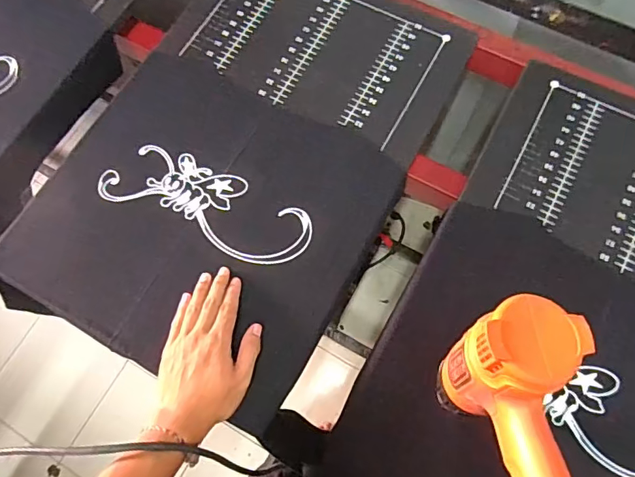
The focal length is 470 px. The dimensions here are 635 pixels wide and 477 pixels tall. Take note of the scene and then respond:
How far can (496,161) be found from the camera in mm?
605

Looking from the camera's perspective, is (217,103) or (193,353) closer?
(193,353)

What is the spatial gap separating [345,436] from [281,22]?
0.564 meters

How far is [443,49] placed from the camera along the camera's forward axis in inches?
25.87

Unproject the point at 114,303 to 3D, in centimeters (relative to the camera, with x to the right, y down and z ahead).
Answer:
(-24.1, 7.7, 56.6)

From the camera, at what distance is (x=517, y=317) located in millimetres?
317

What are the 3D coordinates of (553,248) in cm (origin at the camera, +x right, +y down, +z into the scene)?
(28.6, 1.1, 57.8)

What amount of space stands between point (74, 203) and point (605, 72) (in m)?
0.855

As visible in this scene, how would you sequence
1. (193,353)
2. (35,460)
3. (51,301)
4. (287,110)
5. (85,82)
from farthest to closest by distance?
(35,460)
(85,82)
(287,110)
(51,301)
(193,353)

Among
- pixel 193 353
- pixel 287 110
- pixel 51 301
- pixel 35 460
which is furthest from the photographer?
pixel 35 460

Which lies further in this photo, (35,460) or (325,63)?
(35,460)

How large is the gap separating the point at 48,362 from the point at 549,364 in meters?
1.502

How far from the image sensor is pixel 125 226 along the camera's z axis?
1.954ft

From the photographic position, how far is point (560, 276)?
56.7cm

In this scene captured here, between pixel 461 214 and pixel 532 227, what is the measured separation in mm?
89

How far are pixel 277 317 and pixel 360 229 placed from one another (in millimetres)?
146

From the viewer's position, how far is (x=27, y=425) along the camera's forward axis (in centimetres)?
139.8

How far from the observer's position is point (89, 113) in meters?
0.735

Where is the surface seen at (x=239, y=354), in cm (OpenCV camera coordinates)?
(-8.4, 12.5, 51.7)

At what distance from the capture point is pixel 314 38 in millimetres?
672

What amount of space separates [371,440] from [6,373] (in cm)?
134.7

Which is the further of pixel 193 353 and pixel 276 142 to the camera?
pixel 276 142

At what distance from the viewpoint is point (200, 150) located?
62.4 centimetres
